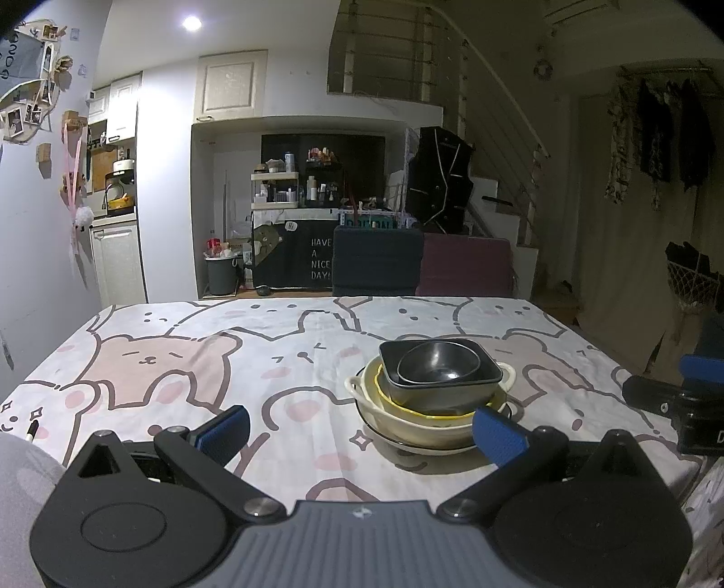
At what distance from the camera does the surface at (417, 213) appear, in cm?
215.8 cm
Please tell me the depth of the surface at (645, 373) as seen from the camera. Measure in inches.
76.6 in
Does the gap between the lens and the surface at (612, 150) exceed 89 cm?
yes
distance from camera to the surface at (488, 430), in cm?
12.0 cm
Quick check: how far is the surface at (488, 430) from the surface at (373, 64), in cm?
250.6 cm
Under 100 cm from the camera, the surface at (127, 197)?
no
